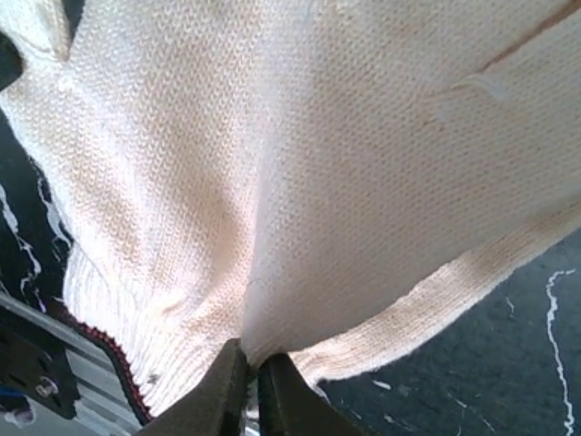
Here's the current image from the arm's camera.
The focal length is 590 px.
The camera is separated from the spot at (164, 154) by 12.8 centimetres.
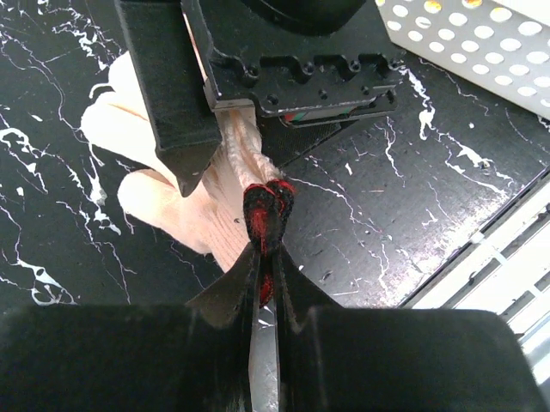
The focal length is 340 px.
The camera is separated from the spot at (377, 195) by 23.2 centimetres.
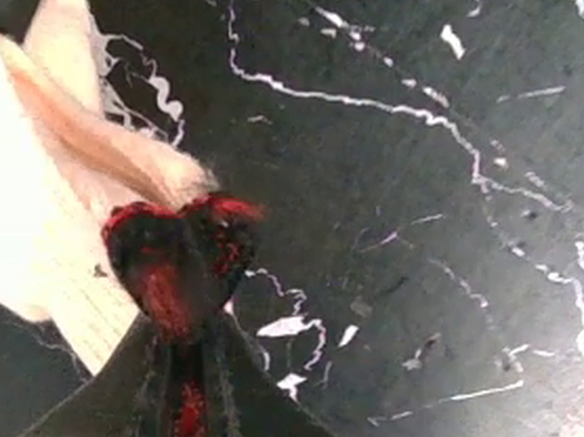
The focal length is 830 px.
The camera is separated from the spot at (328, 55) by 21.4 centimetres.
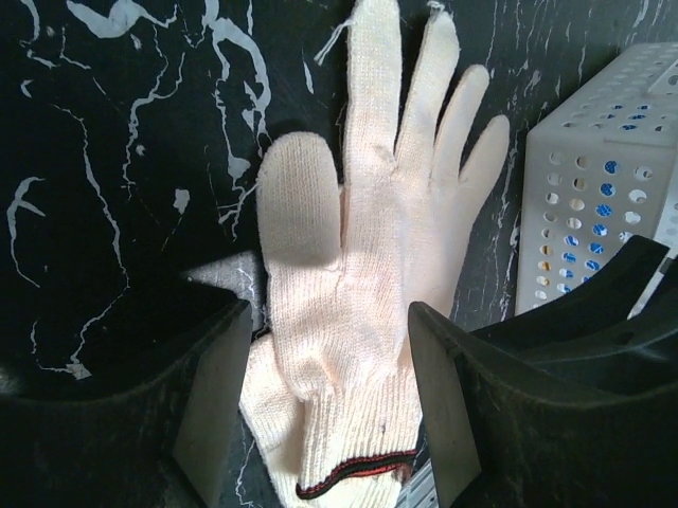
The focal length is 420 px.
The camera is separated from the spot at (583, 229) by 27.0 centimetres.
